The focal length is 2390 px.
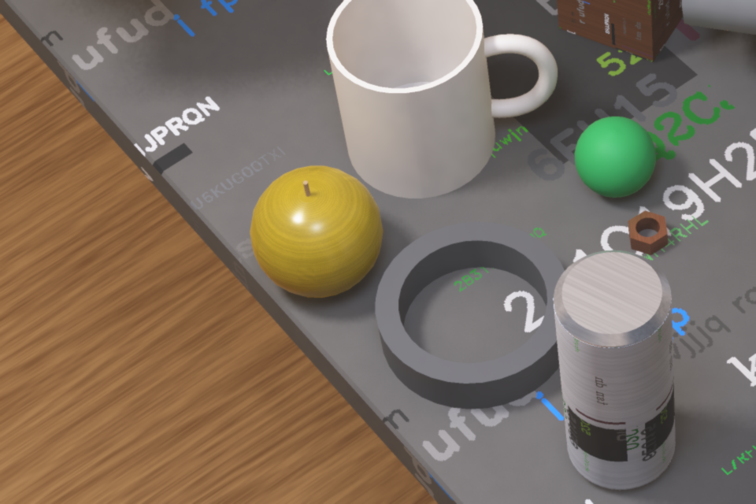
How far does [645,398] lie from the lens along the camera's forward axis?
43.40 inches

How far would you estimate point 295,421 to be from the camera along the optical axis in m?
2.31

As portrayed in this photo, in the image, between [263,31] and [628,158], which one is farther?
[263,31]

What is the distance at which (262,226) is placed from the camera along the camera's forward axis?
1222mm

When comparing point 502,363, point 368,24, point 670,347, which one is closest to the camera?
point 670,347

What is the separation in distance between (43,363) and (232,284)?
0.20 meters

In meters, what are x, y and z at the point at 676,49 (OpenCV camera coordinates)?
(0.166, -0.113, 1.329)

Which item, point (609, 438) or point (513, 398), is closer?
point (609, 438)

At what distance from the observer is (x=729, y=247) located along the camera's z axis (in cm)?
124.6

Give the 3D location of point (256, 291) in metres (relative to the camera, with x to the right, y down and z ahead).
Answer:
(-0.065, 0.021, 1.284)

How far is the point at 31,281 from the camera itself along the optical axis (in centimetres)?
245.2

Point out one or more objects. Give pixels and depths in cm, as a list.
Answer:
- nut (644, 224): 125.5 cm
- mug (435, 116): 123.5 cm

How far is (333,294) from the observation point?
123.9cm

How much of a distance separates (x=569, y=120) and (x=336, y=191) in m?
0.16

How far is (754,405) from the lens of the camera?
3.897 ft

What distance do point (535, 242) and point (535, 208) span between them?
4.7cm

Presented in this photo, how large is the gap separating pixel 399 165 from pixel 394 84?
78 mm

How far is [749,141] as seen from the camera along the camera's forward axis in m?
1.28
